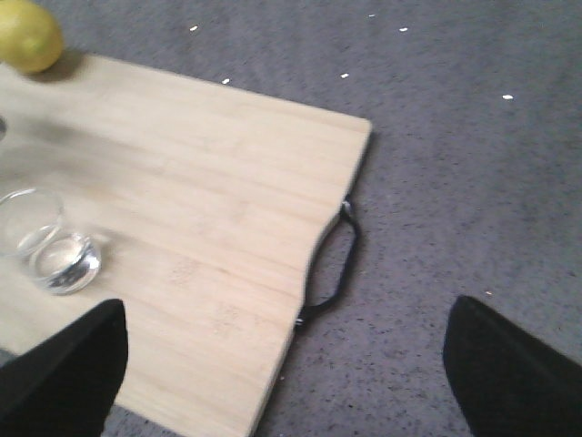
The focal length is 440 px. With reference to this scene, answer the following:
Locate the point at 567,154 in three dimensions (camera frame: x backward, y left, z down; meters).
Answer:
(-0.370, -0.225, -0.045)

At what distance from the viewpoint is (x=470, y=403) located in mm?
107

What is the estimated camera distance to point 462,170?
1.199 feet

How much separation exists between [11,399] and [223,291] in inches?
8.84

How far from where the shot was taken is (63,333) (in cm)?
9.4

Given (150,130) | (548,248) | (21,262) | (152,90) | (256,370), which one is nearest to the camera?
(256,370)

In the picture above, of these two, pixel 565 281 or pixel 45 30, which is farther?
pixel 45 30

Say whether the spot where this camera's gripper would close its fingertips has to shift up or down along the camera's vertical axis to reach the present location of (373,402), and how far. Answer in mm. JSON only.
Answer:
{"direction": "down", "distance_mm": 83}

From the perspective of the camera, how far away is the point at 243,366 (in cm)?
26.5

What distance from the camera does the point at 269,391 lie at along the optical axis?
259mm

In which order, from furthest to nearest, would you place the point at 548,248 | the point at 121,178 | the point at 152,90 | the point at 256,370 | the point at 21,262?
the point at 152,90
the point at 121,178
the point at 548,248
the point at 21,262
the point at 256,370

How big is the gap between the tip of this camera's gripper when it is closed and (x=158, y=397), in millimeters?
178

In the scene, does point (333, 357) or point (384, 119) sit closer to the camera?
point (333, 357)

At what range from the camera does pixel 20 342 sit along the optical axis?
0.28m

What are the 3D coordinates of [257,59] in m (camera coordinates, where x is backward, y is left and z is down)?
(-0.462, 0.038, -0.154)

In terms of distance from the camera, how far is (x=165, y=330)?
0.28 metres

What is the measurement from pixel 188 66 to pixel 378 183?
240mm

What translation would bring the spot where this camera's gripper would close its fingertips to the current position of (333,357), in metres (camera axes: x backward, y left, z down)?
(-0.165, -0.024, 0.062)

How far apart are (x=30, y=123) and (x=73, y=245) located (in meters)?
0.17

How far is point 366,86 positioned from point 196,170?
0.613 feet

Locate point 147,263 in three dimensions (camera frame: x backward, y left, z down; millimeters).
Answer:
(-310, 102, 38)

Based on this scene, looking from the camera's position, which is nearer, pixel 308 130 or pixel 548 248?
pixel 548 248

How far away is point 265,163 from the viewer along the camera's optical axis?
35.7cm

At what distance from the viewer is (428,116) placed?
15.87 inches

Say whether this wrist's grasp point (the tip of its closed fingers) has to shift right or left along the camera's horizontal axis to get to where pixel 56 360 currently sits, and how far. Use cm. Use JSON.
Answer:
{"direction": "left", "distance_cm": 4.5}

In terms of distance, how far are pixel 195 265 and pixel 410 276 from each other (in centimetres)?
15.1

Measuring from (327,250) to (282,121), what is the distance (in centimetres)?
12.5
